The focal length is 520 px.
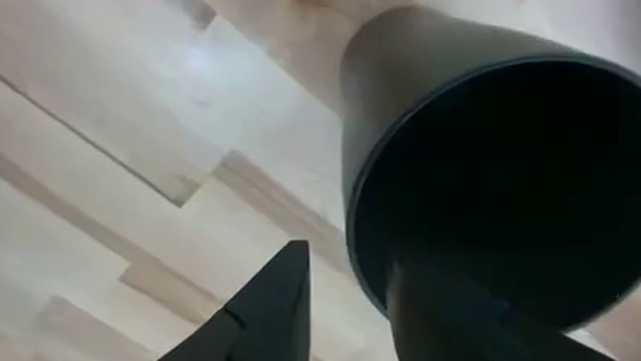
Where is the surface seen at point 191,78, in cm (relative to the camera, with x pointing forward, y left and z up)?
(23.0, 5.8, 4.6)

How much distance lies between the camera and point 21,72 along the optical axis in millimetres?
226

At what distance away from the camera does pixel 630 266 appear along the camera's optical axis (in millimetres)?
131

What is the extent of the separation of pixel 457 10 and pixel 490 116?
0.05m

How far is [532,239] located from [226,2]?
151 millimetres

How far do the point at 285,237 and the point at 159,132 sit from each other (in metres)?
0.08

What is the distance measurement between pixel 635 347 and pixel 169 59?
304 mm

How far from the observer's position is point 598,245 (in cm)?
14.2

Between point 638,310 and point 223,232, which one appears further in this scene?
point 638,310

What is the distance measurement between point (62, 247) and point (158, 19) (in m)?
0.13

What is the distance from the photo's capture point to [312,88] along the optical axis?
0.23 m

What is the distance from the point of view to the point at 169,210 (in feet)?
0.85

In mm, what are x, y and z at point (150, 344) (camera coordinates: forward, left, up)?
(294, 97, -93)

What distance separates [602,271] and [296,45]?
0.15 metres

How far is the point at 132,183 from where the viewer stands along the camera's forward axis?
0.824 feet

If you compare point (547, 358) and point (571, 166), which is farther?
point (571, 166)

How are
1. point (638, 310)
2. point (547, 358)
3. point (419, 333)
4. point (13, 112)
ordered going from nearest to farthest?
point (547, 358) → point (419, 333) → point (13, 112) → point (638, 310)

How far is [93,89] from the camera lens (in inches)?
9.10

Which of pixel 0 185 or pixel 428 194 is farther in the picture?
pixel 0 185

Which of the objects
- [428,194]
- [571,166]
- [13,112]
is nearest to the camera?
[571,166]

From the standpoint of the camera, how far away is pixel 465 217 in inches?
7.25

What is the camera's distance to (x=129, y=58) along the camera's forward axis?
0.23 metres

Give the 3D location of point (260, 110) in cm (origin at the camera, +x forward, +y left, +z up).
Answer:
(23.8, 2.8, 3.2)
